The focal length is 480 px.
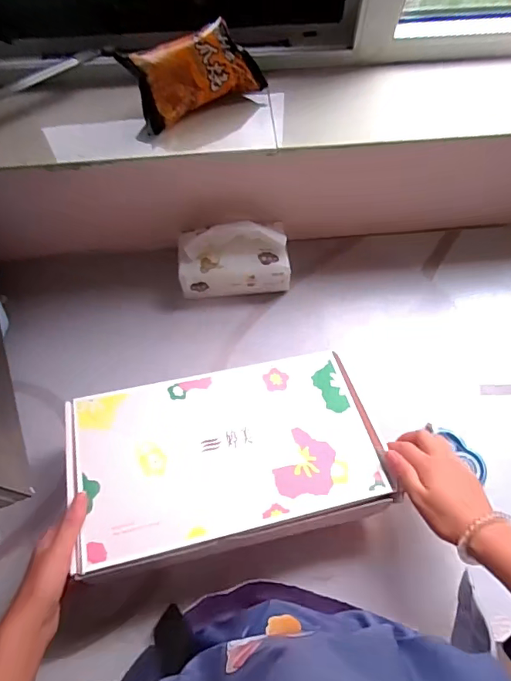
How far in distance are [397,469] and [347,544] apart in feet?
0.443

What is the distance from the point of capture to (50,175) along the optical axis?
1.868 feet

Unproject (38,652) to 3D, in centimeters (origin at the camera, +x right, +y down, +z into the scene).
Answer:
(-18.3, 26.2, 40.4)

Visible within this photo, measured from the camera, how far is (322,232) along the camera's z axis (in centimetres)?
77.0

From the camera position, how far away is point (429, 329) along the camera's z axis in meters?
0.696

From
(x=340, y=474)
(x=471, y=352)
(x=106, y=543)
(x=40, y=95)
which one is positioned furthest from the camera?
(x=471, y=352)

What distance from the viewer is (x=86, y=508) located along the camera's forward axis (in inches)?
18.75

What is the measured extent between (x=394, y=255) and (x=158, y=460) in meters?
0.469

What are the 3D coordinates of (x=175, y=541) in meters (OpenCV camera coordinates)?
(-0.078, 0.197, 0.470)

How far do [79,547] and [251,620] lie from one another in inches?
7.16

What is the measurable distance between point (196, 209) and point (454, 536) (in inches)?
20.76

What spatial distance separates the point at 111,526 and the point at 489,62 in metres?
0.716

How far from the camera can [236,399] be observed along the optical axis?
1.851ft

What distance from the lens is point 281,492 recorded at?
1.643ft

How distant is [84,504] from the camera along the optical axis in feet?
1.567

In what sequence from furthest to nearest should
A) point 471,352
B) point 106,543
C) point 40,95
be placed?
point 471,352
point 40,95
point 106,543

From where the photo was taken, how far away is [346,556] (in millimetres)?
575

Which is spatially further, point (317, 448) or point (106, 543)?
point (317, 448)

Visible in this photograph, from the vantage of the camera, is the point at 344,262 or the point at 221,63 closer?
the point at 221,63

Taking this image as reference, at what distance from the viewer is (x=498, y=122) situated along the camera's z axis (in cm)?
65.5

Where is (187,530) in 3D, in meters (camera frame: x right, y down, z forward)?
(-0.068, 0.189, 0.477)

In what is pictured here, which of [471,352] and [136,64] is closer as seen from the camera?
[136,64]

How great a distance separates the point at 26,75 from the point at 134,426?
1.502 feet
